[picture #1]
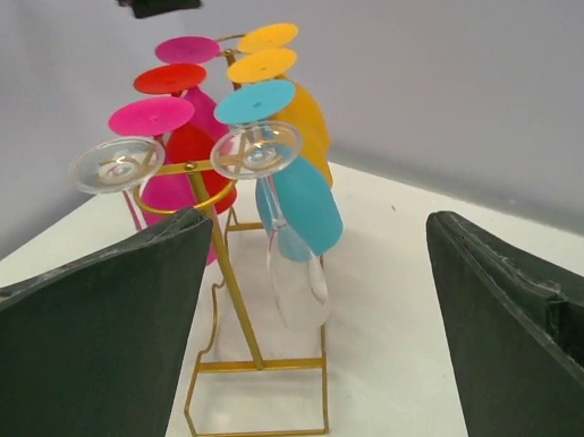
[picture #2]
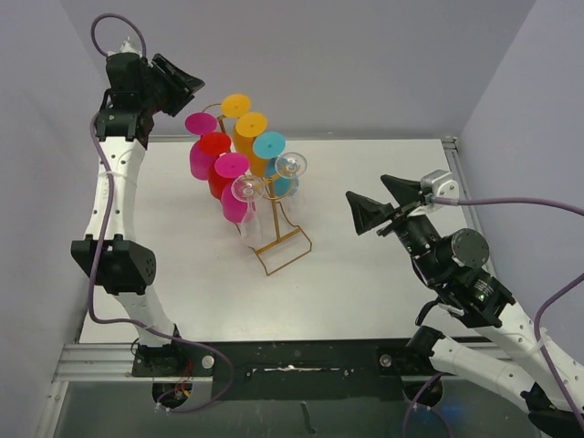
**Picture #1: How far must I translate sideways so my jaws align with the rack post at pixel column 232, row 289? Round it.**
My estimate is 3in to the left.

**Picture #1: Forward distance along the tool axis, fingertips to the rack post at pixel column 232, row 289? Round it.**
4in along the approach axis.

